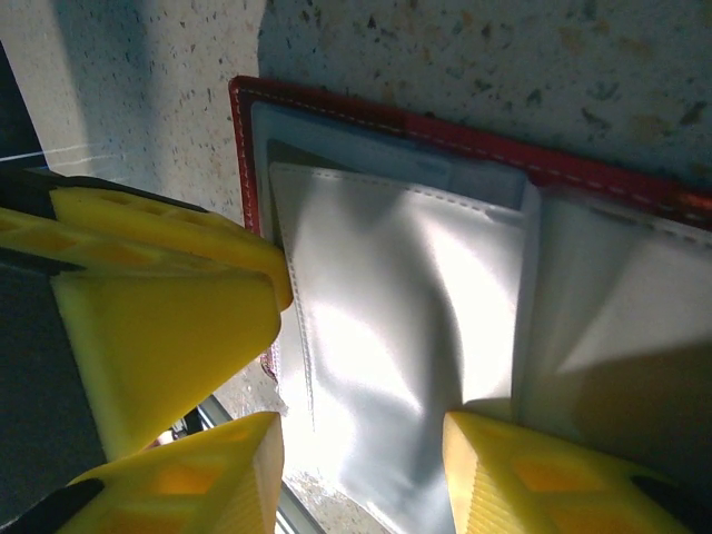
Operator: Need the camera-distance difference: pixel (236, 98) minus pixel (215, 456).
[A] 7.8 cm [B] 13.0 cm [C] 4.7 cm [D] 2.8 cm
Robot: C
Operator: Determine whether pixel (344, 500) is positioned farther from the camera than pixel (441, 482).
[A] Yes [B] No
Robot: A
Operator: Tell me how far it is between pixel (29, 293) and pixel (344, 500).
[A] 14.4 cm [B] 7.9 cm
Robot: A
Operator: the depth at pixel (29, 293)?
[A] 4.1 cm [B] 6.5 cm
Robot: B
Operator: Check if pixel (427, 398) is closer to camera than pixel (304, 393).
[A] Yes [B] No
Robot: A
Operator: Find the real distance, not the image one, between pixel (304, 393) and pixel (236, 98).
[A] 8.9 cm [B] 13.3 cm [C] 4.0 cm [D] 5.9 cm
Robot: A
